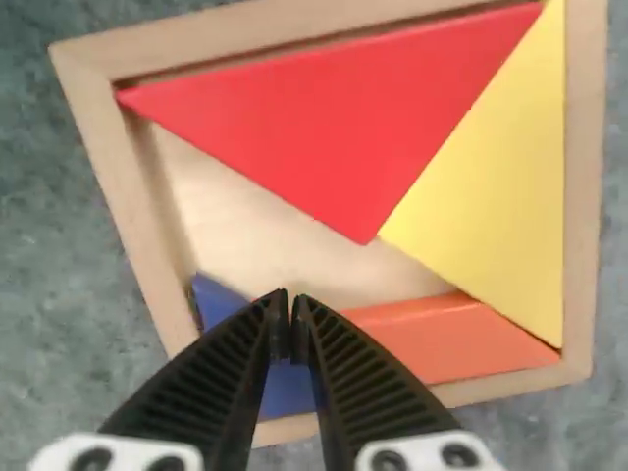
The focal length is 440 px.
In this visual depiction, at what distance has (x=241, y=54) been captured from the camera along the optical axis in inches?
4.01

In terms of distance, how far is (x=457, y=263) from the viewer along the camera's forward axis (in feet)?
0.393

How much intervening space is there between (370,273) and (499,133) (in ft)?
0.166

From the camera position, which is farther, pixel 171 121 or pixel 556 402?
pixel 556 402

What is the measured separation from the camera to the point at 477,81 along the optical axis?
0.339 feet

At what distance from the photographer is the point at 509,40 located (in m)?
0.100

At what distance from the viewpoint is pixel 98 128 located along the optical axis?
0.344 feet

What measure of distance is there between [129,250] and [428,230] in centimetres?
7.8

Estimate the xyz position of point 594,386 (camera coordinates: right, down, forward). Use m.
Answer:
(0.097, 0.053, 0.152)

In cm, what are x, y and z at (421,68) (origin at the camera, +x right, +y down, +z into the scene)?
(2.6, -3.7, 10.2)

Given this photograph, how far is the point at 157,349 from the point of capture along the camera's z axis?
13.7 cm

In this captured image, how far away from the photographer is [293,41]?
101 millimetres

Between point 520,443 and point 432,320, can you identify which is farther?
point 520,443

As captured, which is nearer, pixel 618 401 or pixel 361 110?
pixel 361 110

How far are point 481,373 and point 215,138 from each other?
103mm

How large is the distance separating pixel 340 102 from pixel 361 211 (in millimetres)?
27

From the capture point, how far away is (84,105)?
10.3 centimetres

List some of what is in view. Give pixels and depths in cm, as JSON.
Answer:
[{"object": "yellow triangle", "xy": [500, 196], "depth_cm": 11.4}, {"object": "red triangle", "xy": [324, 129], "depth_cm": 10.5}]
